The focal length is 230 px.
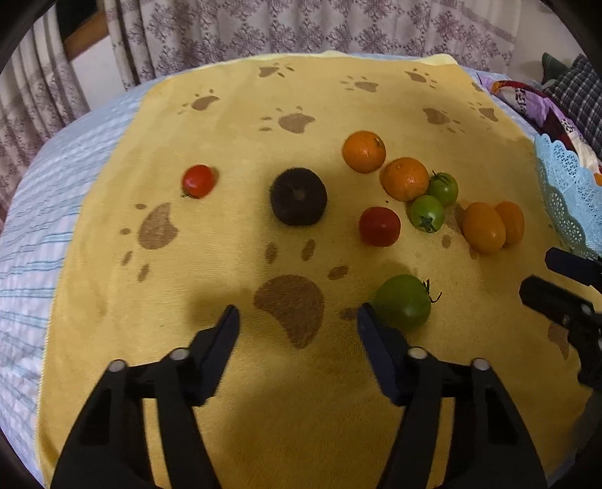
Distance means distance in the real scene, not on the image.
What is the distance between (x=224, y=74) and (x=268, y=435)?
456 mm

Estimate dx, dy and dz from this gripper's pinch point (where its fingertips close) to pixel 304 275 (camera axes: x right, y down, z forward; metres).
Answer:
(0.004, -0.018, 0.010)

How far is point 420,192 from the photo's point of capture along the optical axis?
157 millimetres

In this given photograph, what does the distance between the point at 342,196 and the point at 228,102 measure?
21.6cm

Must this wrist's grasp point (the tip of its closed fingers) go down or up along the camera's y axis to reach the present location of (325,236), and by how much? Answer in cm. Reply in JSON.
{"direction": "up", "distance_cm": 4.3}

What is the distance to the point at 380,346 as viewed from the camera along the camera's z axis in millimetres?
82

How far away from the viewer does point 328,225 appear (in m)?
0.16

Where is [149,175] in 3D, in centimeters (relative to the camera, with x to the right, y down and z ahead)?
(-14.6, -7.1, 18.5)

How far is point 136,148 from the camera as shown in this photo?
0.712 ft

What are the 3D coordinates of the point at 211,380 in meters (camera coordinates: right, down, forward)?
(-0.033, 0.050, 0.072)

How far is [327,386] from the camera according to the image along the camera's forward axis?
109 millimetres

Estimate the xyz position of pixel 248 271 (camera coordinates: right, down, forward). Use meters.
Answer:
(-0.031, 0.014, 0.142)

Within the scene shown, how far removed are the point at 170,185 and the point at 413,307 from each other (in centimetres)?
20.6

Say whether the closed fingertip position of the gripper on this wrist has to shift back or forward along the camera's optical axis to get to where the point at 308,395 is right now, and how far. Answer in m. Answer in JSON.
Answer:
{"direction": "back", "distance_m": 0.024}

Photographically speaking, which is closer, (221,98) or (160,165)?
(160,165)

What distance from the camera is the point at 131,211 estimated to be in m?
0.16

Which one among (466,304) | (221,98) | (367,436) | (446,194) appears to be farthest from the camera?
(221,98)

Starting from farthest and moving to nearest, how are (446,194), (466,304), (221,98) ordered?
(221,98)
(446,194)
(466,304)

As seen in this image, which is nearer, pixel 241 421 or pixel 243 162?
pixel 241 421

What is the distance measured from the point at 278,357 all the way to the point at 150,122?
0.34 metres

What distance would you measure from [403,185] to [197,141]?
0.20m

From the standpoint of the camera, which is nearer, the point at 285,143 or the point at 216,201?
the point at 216,201

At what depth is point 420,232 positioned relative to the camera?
155 millimetres

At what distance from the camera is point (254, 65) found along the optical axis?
0.30 meters

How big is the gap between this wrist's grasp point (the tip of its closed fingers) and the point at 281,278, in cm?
2.1

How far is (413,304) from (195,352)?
0.347ft

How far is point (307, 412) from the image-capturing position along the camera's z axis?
4.00 inches
